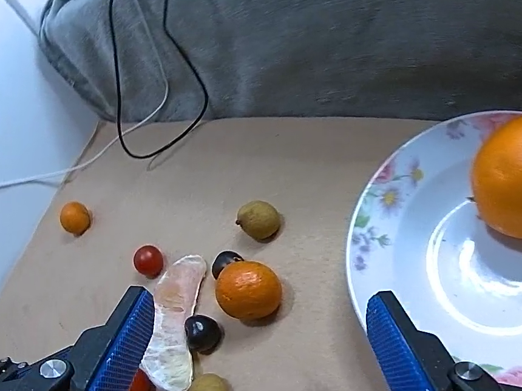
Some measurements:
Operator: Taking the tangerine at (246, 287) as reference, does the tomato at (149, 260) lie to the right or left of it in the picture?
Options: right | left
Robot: left
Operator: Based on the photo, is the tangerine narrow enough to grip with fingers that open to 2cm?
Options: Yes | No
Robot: No
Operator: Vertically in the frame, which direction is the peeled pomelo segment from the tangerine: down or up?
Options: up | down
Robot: down
